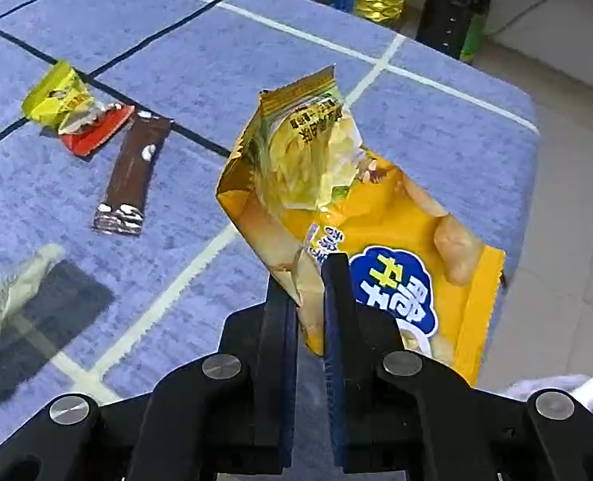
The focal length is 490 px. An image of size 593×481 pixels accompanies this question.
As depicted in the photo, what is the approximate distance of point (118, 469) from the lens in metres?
0.072

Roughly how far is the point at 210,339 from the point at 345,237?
9.8 cm

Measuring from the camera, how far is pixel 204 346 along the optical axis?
0.210 meters

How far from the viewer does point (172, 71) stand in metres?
0.334

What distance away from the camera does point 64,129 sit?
267mm

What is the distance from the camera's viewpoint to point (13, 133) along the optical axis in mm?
276

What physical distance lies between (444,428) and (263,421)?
2.8 centimetres

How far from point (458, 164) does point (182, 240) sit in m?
0.177

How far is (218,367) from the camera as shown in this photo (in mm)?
83

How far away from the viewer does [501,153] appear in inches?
12.22

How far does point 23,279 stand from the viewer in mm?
157

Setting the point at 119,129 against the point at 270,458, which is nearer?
the point at 270,458

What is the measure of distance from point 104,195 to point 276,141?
0.149m

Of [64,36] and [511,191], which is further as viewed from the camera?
[64,36]

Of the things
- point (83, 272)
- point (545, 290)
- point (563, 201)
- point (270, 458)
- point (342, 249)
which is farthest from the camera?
point (563, 201)

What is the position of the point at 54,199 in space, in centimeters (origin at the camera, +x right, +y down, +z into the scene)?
(-13.5, -1.8, 25.0)

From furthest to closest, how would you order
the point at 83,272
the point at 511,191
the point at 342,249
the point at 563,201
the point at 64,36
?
the point at 563,201, the point at 64,36, the point at 511,191, the point at 83,272, the point at 342,249

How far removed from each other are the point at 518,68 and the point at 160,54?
3.445 ft

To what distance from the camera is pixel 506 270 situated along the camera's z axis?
0.250 meters

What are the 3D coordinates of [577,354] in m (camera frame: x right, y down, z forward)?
(0.448, 0.204, 0.691)

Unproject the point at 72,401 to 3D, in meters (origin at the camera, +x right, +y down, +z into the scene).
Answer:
(-0.037, 0.028, 0.073)

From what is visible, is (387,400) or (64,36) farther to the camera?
(64,36)

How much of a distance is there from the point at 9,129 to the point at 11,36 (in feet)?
0.442
